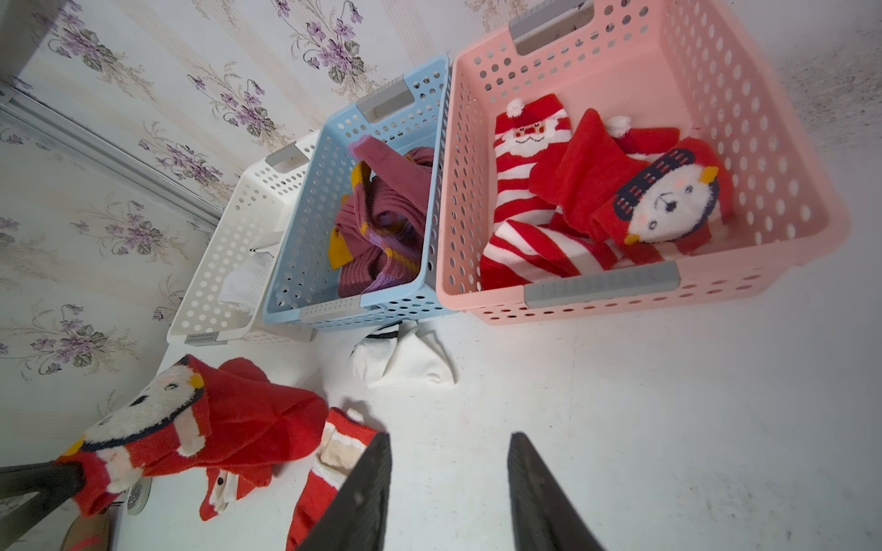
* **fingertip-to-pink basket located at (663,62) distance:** 0.40 metres.
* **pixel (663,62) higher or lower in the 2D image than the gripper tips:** Higher.
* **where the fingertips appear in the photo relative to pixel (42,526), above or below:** Above.
